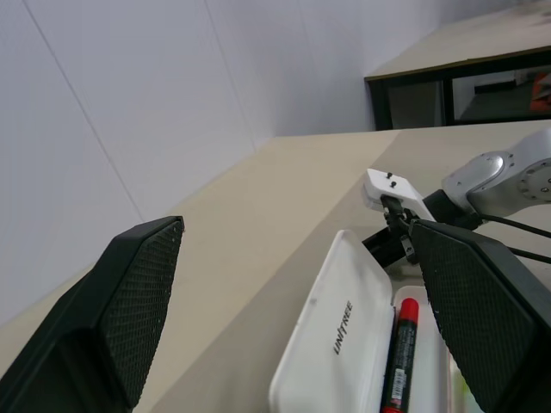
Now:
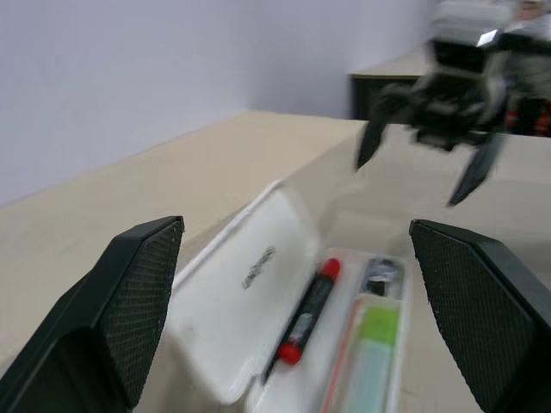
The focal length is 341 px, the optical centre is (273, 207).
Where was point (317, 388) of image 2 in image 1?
out of view
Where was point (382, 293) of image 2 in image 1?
hidden
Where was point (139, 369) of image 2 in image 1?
on the gripper
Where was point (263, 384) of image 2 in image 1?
out of view
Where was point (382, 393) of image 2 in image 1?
out of view
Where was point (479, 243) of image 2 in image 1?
on the gripper
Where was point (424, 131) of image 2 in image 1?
moved
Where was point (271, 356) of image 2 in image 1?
out of view
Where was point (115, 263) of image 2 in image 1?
on the gripper
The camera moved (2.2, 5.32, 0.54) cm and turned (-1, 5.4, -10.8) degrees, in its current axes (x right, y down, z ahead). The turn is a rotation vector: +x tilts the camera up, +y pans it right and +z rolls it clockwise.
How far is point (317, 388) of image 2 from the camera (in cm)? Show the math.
Same point in image 1: out of view, so can't triangulate
Estimated depth ~ 22.4 cm
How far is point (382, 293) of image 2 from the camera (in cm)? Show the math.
Same point in image 1: hidden, so can't triangulate
Estimated depth ~ 29.7 cm
